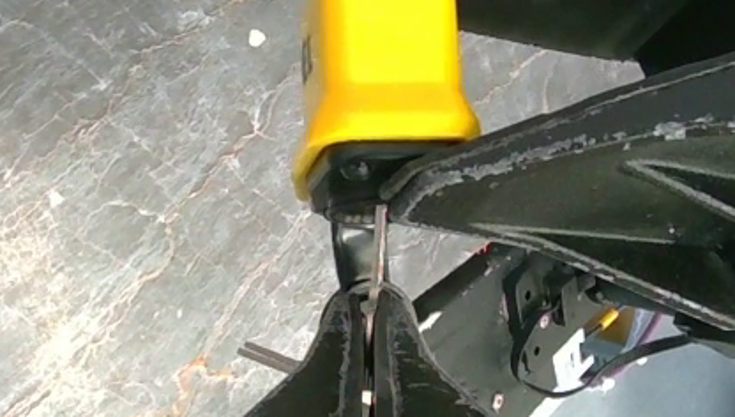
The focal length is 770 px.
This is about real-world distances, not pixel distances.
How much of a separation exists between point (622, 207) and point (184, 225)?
0.194 metres

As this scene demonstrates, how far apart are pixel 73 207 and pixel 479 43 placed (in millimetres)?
224

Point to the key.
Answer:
(378, 253)

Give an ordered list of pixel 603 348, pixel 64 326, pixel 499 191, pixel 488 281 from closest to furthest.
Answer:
1. pixel 499 191
2. pixel 64 326
3. pixel 488 281
4. pixel 603 348

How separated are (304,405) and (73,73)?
195mm

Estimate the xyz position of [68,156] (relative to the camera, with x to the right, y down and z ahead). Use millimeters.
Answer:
(-99, -17, 254)

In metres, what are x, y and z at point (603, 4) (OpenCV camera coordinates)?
(0.049, -0.042, 0.158)

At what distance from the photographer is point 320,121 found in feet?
0.387

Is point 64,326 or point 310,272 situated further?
point 310,272

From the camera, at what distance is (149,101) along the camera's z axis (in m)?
0.271

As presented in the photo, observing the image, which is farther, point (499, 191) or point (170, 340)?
point (170, 340)

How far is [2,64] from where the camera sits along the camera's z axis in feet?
0.773

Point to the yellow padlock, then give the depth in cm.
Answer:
[380, 64], 11.9 cm

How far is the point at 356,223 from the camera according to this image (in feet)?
0.448

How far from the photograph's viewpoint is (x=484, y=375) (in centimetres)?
43.4

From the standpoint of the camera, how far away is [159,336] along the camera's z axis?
0.288 m

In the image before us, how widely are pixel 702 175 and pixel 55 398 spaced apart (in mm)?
225

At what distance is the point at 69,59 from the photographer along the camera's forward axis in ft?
0.819

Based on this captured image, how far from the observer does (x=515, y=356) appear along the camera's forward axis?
0.446 meters
